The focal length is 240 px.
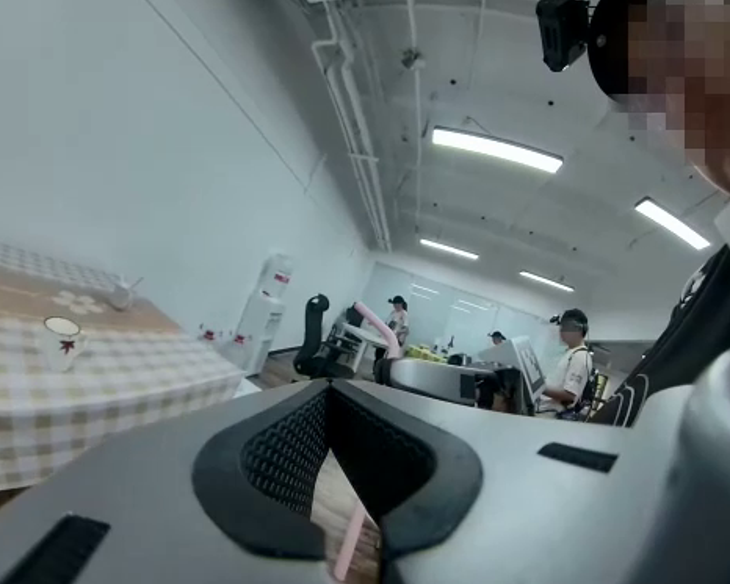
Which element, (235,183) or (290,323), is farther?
(290,323)

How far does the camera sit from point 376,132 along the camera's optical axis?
2.332 meters

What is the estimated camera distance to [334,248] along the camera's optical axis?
11.265ft

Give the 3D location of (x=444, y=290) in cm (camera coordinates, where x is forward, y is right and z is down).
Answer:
(466.0, 156.3, -1.4)

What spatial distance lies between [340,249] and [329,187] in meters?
1.211

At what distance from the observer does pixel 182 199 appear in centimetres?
104.3

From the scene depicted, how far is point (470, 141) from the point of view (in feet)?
5.551

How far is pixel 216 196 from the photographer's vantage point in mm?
1268

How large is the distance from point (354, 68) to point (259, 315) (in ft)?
7.488

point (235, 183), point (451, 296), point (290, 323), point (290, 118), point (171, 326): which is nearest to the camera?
point (171, 326)

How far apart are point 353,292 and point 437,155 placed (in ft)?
9.872

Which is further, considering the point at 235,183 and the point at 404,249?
the point at 404,249

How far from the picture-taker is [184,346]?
0.671m

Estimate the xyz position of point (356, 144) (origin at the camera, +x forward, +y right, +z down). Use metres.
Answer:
(2.043, -0.051, -1.433)

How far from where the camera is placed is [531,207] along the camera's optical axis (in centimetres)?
313.3

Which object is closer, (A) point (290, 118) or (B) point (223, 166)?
(B) point (223, 166)

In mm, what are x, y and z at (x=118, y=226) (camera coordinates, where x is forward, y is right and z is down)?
(747, -1181, -285)

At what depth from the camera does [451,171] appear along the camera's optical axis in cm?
301.7

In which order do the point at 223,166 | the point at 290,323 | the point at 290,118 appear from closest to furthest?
1. the point at 223,166
2. the point at 290,118
3. the point at 290,323

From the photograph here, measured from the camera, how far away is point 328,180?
2.533m

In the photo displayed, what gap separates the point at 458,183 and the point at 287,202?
2.584 meters

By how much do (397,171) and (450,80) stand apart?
180.4 centimetres

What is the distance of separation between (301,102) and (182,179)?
1.277 metres
